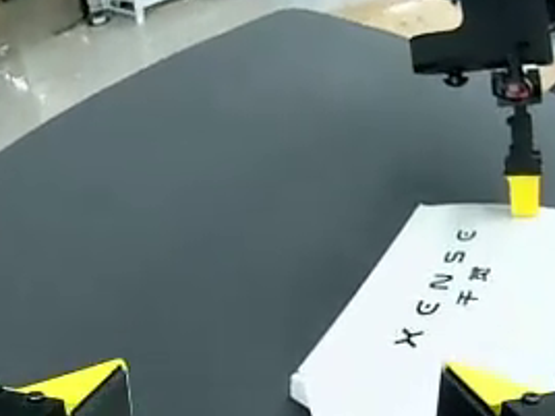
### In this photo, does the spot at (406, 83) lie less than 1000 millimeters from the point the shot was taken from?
yes

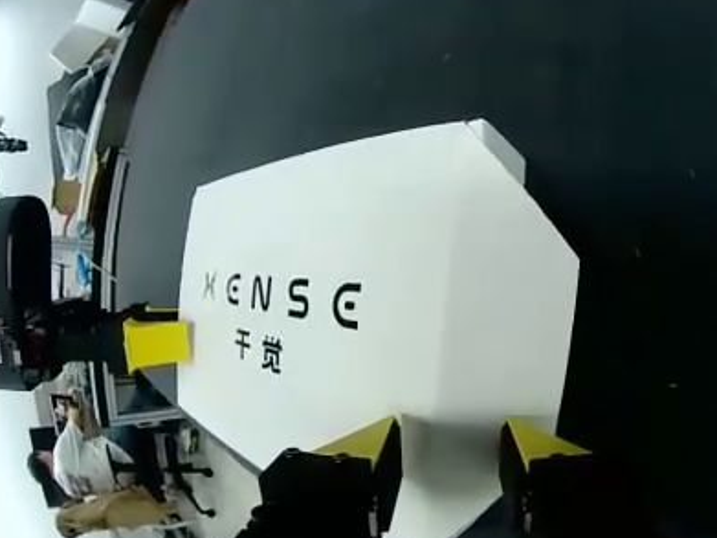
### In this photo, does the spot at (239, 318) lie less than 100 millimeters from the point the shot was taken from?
no

